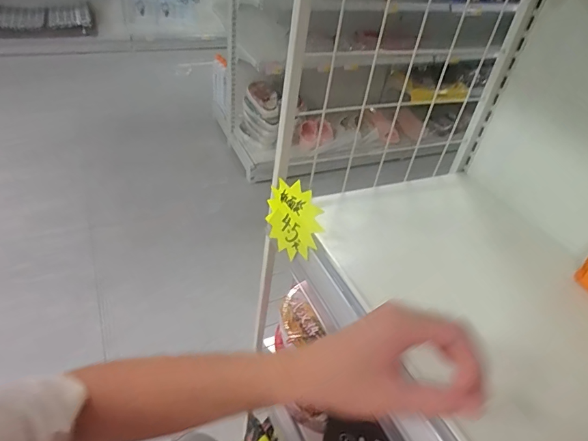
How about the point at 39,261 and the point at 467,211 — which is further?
the point at 39,261

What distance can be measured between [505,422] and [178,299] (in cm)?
147.2

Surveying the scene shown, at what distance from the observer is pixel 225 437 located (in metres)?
1.036

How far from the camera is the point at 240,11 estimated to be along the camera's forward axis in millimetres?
1720

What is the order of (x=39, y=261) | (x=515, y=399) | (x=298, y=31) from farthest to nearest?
(x=39, y=261)
(x=298, y=31)
(x=515, y=399)

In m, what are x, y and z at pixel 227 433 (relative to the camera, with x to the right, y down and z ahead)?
(-0.170, 0.542, 1.044)

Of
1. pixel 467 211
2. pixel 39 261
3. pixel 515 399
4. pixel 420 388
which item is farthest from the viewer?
pixel 39 261

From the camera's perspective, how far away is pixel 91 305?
155.4cm

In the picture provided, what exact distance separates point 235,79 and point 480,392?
6.129 ft

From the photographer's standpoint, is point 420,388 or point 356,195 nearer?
point 420,388

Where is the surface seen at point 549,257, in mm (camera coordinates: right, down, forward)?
(322, 46, 517)

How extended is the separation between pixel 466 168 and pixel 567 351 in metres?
0.317

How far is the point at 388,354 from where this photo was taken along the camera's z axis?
26.8 cm

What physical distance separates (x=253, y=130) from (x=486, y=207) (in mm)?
1644

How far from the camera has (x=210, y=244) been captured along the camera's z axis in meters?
1.706

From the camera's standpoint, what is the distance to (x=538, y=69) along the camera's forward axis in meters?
0.524

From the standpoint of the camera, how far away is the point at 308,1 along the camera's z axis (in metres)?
0.383

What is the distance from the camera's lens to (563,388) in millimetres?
364

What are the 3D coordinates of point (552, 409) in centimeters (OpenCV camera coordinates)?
(21.6, 15.8, 34.3)

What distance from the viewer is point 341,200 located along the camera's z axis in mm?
542

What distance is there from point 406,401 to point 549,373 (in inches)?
7.75

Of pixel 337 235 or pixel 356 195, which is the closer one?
pixel 337 235

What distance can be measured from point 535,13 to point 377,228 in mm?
324
